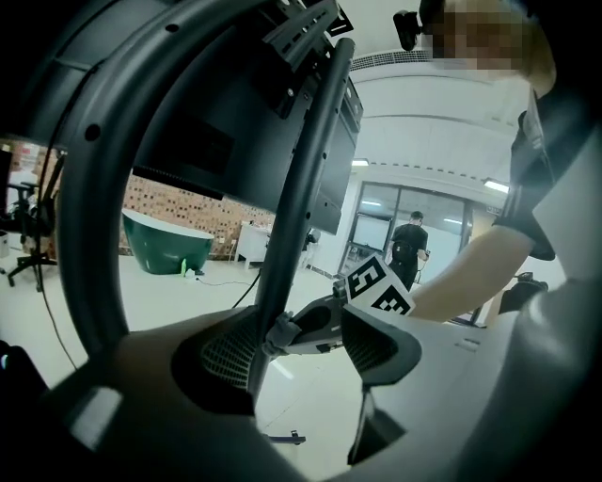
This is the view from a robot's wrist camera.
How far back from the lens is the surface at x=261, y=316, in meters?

0.185 meters

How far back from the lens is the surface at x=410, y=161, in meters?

2.363 meters

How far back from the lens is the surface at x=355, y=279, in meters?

0.169 meters

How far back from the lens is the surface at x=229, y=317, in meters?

0.065 meters

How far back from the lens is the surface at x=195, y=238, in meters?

1.603 meters

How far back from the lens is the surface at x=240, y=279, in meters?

2.034 meters

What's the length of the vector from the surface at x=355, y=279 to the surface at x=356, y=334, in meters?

0.105 meters

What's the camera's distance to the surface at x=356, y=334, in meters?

0.070 meters

